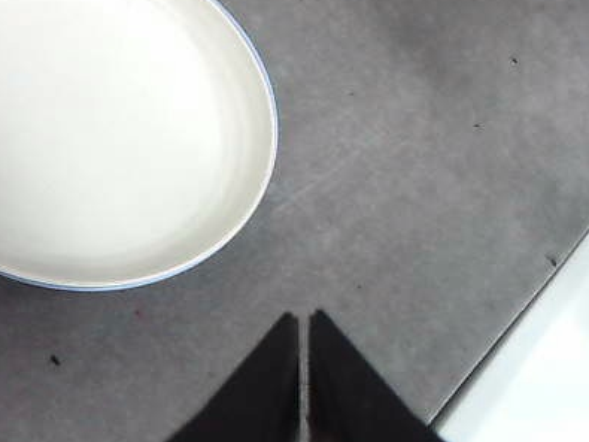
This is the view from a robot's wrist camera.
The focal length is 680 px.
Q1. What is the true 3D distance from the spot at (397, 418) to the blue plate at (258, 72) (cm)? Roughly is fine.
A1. 33

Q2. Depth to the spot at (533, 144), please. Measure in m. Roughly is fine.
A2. 0.50

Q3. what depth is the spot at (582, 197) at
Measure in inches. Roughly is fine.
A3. 20

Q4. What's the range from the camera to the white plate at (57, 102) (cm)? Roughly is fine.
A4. 36

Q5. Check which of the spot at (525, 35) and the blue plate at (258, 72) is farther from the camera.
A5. spot at (525, 35)

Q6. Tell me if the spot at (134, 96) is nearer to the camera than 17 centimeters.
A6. No.

